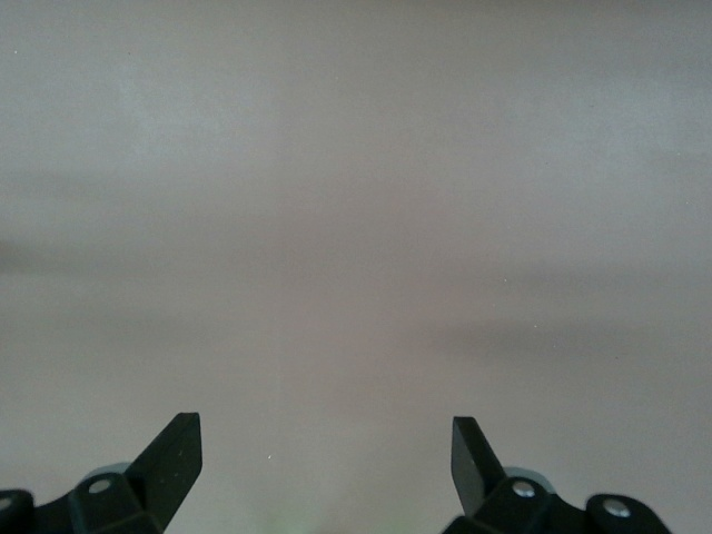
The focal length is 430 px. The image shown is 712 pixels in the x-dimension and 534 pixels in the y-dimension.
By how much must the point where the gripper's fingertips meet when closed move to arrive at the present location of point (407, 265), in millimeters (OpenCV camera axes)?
(75, -64, 406)

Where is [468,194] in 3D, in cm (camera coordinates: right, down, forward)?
(14.0, -9.5, 55.0)

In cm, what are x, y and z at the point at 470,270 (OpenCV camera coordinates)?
(14.7, 0.3, 56.9)

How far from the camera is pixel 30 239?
1.871 feet

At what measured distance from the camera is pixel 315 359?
1.964 ft

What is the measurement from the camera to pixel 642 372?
593 mm

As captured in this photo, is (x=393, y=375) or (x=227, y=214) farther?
(x=393, y=375)

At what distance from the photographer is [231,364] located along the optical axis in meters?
0.602

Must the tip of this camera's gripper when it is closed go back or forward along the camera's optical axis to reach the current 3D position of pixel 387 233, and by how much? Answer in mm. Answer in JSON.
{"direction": "forward", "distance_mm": 397}

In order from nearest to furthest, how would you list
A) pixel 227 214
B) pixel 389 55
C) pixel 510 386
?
1. pixel 389 55
2. pixel 227 214
3. pixel 510 386

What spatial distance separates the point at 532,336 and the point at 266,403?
0.383 m

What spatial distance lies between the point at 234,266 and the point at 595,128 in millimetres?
493

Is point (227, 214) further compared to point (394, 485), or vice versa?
point (394, 485)

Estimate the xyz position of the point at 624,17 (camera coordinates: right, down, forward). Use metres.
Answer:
(0.314, -0.298, 0.504)

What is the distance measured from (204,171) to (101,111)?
0.146 metres

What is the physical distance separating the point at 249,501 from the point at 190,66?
61.4cm

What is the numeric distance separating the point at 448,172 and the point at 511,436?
0.384m

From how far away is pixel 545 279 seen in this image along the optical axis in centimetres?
57.0

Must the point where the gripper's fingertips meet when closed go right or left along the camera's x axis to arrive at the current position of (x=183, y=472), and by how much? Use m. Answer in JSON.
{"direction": "left", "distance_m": 0.045}

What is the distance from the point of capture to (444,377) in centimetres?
60.0

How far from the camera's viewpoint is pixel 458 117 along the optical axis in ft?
1.742

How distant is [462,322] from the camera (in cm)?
58.4

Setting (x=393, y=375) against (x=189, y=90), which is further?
(x=393, y=375)

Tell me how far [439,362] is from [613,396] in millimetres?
251

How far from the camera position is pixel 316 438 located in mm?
623

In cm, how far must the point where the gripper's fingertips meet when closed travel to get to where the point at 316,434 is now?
49.5

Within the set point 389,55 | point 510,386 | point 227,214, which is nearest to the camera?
point 389,55
